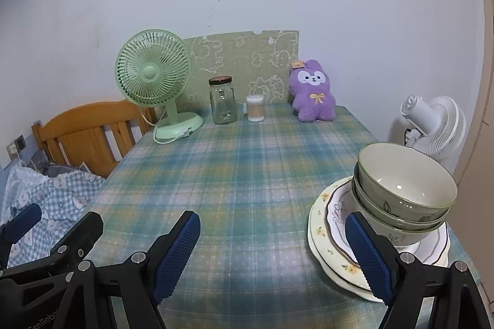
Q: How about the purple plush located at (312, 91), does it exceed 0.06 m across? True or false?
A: True
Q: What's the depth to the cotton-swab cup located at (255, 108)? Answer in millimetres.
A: About 618 mm
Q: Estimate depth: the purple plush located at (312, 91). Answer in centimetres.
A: About 60.8 cm
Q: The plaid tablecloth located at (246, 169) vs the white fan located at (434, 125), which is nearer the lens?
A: The plaid tablecloth
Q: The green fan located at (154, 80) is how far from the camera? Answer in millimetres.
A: About 442 mm
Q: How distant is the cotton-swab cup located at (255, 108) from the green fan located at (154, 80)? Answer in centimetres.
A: About 30.6 cm
